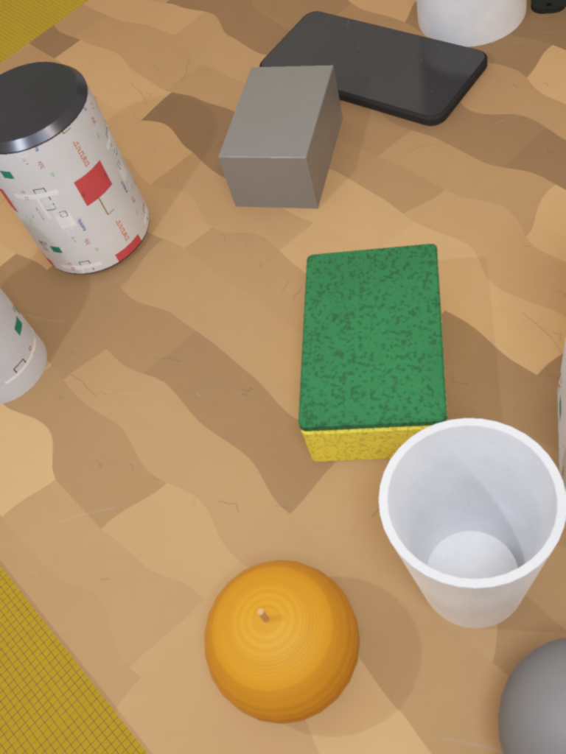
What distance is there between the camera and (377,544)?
0.384 m

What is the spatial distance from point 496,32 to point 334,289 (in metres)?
0.262

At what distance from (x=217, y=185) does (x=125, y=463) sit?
206mm

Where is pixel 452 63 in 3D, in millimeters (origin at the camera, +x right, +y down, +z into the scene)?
(114, -211, 544)

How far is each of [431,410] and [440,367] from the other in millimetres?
24

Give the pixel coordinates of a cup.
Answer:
(472, 516)

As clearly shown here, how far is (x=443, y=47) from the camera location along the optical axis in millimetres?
555

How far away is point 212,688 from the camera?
1.194 ft

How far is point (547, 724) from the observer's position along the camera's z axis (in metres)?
0.274

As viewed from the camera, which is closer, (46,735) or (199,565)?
(199,565)

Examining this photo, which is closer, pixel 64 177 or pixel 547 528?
pixel 547 528

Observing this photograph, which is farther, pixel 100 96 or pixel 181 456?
pixel 100 96

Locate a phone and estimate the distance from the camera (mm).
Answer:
(383, 65), 558 mm

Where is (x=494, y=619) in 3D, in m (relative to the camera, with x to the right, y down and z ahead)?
(0.089, 0.102, 0.341)

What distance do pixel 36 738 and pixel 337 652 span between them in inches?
32.10

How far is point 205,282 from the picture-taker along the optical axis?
1.625 ft

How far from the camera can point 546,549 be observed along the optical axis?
279 mm

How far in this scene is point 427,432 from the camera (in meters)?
0.312

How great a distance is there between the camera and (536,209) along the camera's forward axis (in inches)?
18.64
